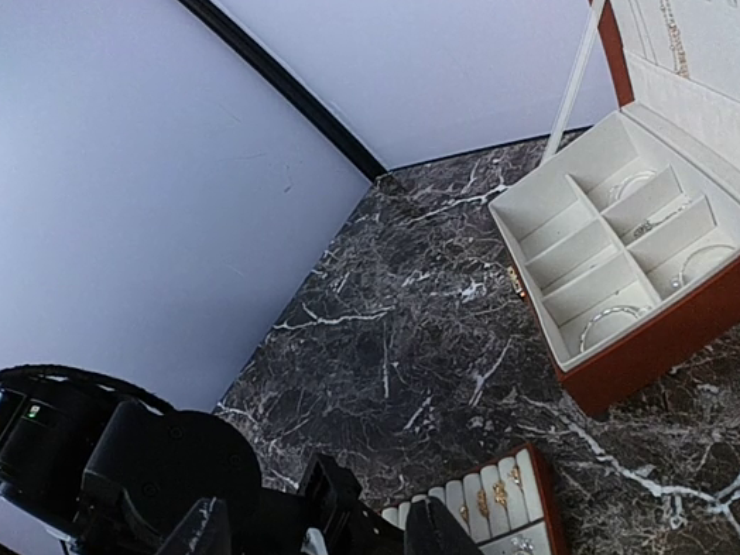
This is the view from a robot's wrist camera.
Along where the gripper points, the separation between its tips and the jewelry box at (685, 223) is 22.1cm.
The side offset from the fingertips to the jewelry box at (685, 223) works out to 28.1cm right.
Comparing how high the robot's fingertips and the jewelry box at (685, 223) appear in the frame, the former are lower.
